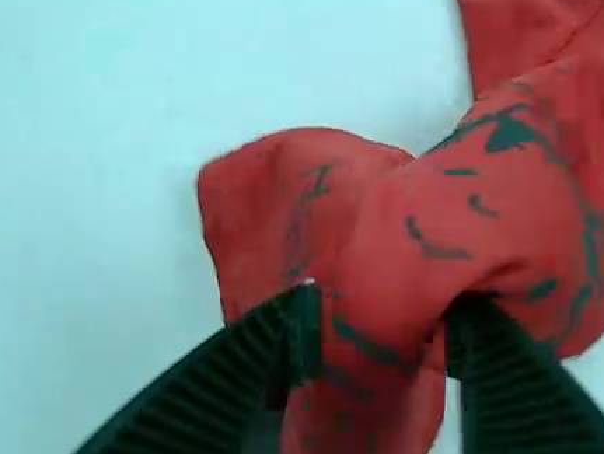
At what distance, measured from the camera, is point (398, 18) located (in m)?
0.298

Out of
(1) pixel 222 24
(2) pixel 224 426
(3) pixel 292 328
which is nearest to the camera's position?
(2) pixel 224 426

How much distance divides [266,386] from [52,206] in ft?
1.017

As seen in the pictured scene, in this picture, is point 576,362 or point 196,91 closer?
point 576,362

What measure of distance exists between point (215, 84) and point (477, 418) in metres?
0.276

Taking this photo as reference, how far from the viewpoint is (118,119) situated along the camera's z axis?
0.361 metres

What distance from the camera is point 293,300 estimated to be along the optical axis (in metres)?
0.125

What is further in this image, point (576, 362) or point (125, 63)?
point (125, 63)

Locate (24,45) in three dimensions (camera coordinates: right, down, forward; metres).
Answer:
(-0.162, -0.107, 0.385)

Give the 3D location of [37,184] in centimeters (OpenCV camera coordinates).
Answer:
(-15.3, -2.5, 38.4)

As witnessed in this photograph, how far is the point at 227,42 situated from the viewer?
0.334m

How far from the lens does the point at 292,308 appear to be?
0.401ft

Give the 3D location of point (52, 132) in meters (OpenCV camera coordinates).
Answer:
(-0.143, -0.055, 0.379)

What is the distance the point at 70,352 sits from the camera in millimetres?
378

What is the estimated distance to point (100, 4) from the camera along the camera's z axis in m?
0.363

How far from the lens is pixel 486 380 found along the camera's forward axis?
0.324 feet

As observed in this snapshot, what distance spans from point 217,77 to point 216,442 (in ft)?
0.888

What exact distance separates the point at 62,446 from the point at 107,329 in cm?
7.6

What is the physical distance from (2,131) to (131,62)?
0.317 feet

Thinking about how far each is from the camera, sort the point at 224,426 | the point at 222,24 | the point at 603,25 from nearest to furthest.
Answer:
the point at 224,426
the point at 603,25
the point at 222,24

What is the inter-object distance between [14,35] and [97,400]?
218mm

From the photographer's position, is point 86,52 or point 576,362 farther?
point 86,52

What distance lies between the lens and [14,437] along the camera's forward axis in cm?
39.6
